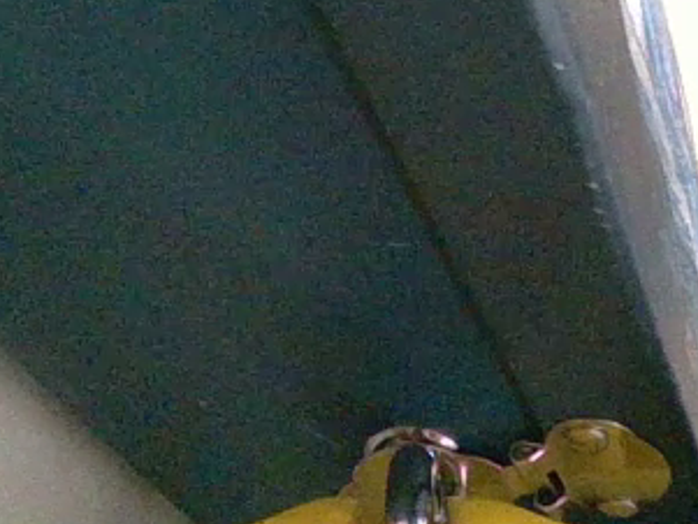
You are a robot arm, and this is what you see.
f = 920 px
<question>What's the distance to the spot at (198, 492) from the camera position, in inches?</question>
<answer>5.0</answer>
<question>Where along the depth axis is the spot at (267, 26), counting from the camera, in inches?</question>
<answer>2.7</answer>
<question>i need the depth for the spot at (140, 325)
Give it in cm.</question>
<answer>10.0</answer>
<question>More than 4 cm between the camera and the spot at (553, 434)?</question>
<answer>yes</answer>
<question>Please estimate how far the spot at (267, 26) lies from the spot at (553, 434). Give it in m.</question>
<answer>0.054</answer>
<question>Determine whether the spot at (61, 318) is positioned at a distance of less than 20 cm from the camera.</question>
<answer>yes</answer>
